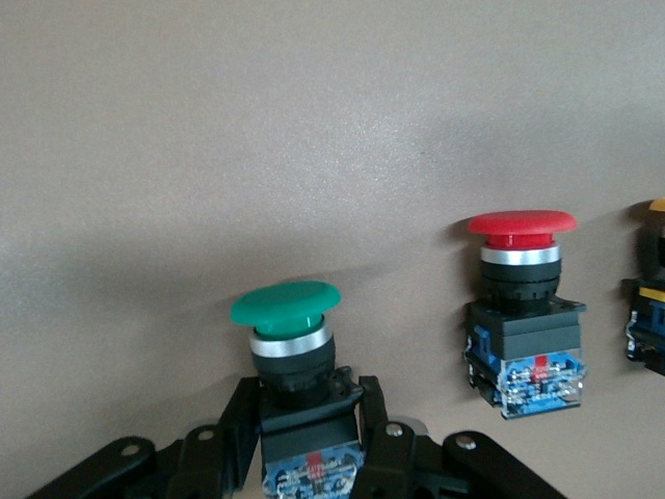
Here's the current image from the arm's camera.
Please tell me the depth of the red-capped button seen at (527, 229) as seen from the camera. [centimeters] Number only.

14.3

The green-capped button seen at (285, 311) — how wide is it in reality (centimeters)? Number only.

3.5

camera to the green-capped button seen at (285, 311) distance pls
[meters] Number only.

0.128

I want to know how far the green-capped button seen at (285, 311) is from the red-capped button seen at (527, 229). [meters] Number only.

0.090

